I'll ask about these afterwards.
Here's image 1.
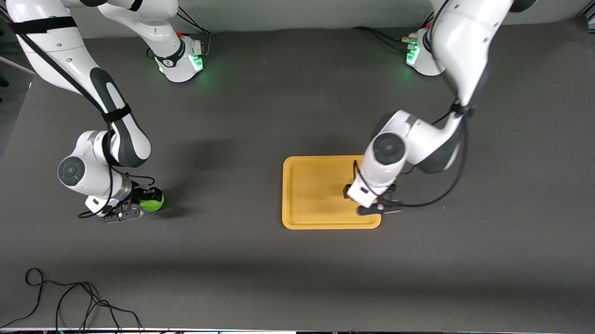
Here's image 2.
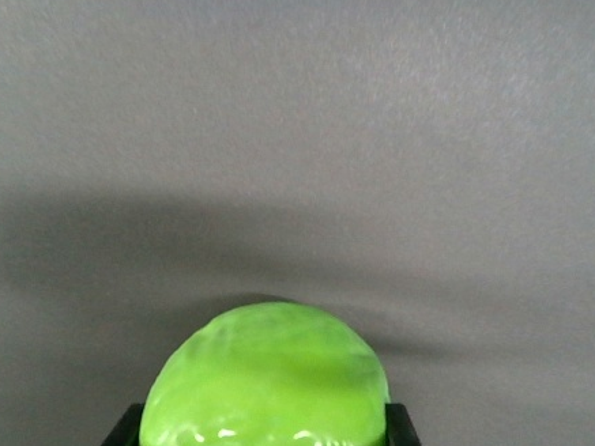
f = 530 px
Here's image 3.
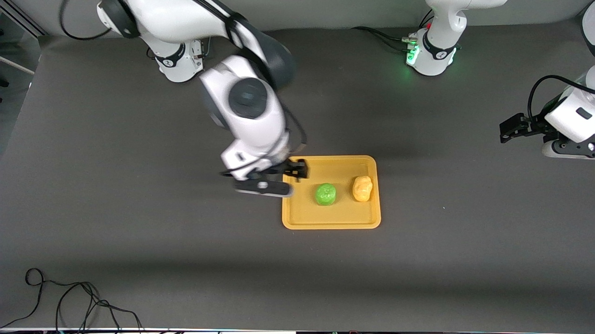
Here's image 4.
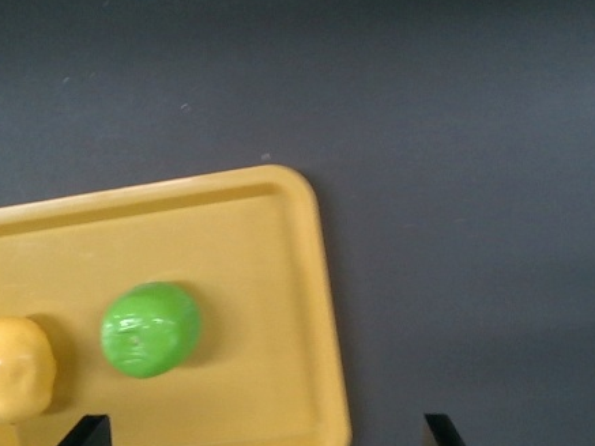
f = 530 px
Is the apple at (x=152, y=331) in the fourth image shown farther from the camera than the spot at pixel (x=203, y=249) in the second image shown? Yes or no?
Yes.

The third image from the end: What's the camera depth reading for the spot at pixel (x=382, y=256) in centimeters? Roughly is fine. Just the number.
18

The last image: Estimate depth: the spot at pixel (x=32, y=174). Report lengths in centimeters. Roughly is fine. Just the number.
46

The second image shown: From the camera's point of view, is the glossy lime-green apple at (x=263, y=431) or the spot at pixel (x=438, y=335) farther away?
spot at pixel (x=438, y=335)

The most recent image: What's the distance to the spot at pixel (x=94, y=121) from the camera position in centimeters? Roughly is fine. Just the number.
45

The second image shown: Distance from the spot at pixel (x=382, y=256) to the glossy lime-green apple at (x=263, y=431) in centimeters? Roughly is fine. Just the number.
8

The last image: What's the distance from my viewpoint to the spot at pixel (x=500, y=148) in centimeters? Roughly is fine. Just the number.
44

